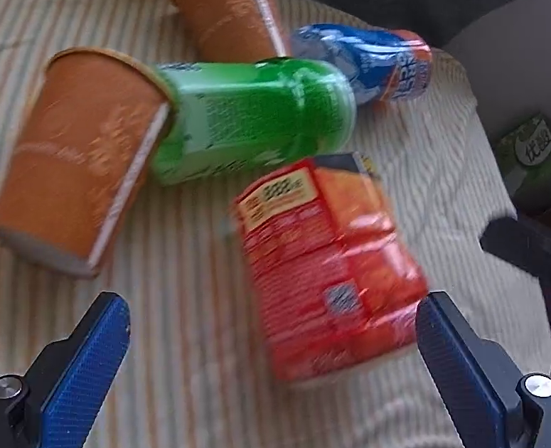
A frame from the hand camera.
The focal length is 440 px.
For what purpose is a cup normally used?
A cup is normally used for holding a beverage so that a person may drink it.
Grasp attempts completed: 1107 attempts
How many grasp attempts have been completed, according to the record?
According to the record, 1107 grasp attempts have been completed.
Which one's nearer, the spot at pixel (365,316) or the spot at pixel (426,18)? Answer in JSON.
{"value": "spot at pixel (365,316)"}
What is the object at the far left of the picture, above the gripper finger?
It is a brownish-orange, cup-shaped object lying on its side.
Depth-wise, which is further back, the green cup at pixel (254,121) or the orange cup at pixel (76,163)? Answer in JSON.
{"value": "green cup"}
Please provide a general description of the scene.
Several colourful objects, including red, green, blue and brownish-orange items, lie close together on a pale striped surface. Dark gripper fingers reach in from the lower corners of the view.
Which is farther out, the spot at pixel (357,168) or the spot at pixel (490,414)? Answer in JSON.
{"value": "spot at pixel (357,168)"}
